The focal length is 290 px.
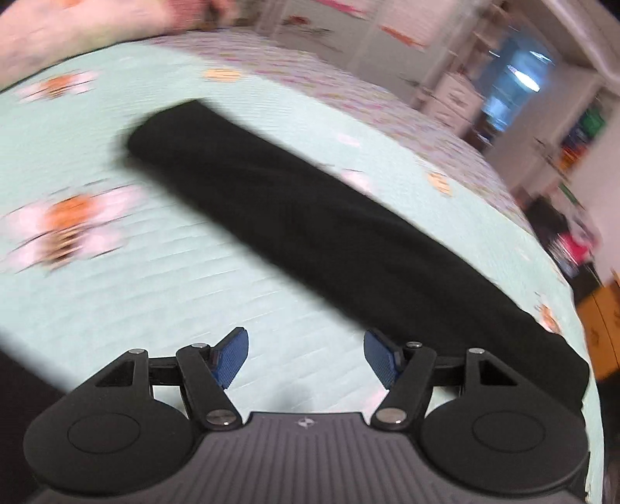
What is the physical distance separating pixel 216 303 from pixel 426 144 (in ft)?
2.799

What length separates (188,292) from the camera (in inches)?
8.23

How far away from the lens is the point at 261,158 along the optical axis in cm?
33.0

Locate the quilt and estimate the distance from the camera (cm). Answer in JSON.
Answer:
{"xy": [162, 279], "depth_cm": 20.6}

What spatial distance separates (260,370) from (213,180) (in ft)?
0.637

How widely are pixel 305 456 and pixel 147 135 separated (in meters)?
0.338

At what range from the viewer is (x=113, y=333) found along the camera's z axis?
0.536ft

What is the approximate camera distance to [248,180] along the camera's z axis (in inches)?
11.82

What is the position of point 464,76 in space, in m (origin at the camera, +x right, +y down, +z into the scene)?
(1.258, -1.480, 1.666)

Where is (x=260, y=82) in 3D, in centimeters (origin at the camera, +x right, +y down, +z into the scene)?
(-10.5, -42.5, 57.9)

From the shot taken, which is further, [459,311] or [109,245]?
[459,311]

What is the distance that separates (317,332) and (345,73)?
120.9cm

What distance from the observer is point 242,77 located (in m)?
0.564

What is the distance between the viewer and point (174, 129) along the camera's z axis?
0.285 m

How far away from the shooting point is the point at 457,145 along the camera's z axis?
1067 mm

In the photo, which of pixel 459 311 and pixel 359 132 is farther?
pixel 359 132

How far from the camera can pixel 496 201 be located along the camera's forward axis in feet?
2.664

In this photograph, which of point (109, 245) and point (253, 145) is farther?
point (253, 145)

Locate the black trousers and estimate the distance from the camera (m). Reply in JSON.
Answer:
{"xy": [317, 217], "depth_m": 0.313}
